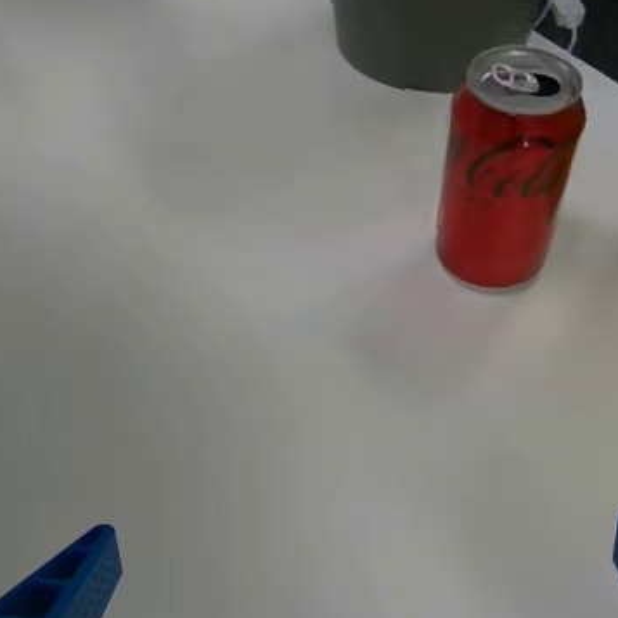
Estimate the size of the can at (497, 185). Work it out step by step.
Actual size ≈ 12.6 cm
Edges: (469, 282), (537, 49)
Size in pixels = sqrt((537 - 469)^2 + (282 - 49)^2) = 243 px
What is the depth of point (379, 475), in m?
0.322
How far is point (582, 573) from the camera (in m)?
0.298
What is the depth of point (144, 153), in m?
0.465
